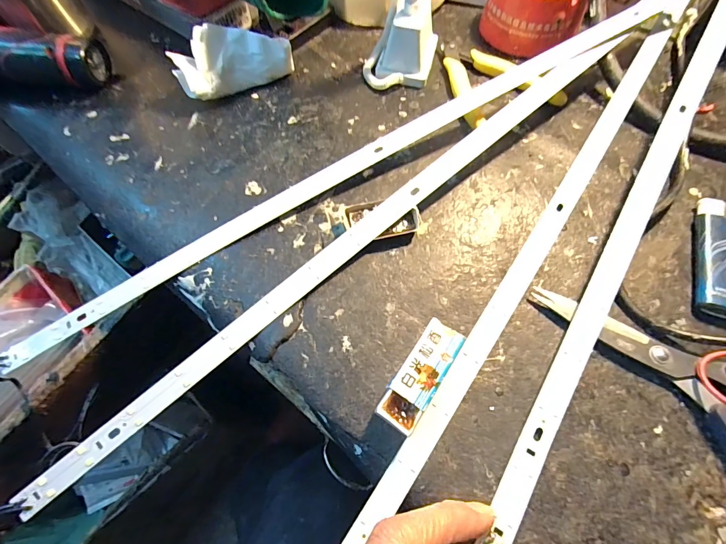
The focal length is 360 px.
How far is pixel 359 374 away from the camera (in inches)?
8.33

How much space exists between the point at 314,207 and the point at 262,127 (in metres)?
0.093

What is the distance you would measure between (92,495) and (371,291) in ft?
2.587

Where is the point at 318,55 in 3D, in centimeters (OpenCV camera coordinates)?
(-4.2, -20.1, 33.8)

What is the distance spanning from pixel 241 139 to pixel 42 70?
180mm

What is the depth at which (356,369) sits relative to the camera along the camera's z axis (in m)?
0.213

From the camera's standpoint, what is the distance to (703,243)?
0.762 feet

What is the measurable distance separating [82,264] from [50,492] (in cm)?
23.1

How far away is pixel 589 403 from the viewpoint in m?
0.202

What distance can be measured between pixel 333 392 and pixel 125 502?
607mm

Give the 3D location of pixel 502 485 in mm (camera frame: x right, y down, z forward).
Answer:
(71, 109, 186)

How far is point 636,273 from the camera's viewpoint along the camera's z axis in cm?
23.5

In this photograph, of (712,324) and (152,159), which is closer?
(712,324)

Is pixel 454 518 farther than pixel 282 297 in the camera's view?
No

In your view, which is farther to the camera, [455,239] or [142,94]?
[142,94]

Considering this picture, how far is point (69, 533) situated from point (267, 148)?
91.0 cm

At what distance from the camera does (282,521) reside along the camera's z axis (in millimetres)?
324

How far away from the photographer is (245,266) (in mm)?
245

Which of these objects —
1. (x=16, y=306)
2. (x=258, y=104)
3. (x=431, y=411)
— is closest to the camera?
(x=431, y=411)

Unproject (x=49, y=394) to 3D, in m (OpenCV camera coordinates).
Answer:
(-0.268, 0.105, 0.312)

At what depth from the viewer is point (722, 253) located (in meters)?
0.227

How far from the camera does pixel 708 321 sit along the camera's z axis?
0.218m

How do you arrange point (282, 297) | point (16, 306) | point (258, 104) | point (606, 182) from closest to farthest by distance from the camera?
point (282, 297) < point (606, 182) < point (258, 104) < point (16, 306)
